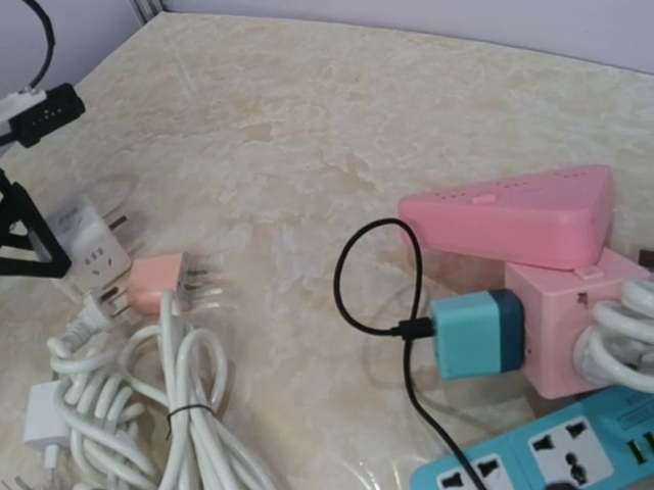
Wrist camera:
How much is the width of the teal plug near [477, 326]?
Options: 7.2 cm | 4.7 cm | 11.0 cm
4.7 cm
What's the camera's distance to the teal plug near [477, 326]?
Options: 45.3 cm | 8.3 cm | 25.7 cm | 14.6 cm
25.7 cm
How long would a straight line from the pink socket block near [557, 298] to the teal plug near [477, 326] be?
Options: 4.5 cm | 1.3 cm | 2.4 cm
4.5 cm
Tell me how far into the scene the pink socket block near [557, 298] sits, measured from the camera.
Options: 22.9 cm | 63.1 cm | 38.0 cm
22.9 cm
